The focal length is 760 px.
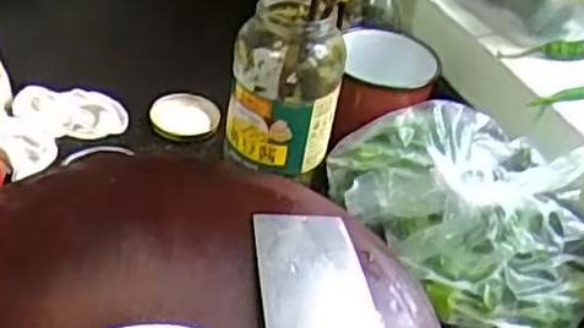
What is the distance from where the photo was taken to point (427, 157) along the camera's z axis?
590 mm

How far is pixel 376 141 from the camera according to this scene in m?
0.639

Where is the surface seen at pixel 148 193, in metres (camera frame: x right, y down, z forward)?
(-0.110, 0.023, 0.577)

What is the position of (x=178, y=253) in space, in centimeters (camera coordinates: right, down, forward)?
(-8.2, 6.5, 54.1)

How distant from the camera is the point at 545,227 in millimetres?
533

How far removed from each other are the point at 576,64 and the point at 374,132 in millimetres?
200

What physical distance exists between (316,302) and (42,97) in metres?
0.331

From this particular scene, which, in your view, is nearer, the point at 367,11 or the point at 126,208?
the point at 126,208

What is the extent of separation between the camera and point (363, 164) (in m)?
0.626

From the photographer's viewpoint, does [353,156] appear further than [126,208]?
Yes

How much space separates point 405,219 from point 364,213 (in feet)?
0.110

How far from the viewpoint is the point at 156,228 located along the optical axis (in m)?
0.557

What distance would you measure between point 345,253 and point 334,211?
0.053 meters

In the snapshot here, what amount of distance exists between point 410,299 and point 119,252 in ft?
0.688

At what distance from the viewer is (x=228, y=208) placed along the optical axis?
57.1 cm

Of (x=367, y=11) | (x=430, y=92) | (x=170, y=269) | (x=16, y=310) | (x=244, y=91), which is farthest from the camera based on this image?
(x=367, y=11)

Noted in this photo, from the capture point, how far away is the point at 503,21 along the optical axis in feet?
2.320

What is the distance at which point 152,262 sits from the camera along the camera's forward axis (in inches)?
20.97

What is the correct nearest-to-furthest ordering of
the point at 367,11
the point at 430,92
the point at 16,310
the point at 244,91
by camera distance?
the point at 16,310 → the point at 244,91 → the point at 430,92 → the point at 367,11

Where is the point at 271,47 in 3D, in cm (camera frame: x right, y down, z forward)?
(-1.6, -9.0, 58.5)

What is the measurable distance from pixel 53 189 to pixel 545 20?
44.7cm

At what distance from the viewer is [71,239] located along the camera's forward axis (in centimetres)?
53.5
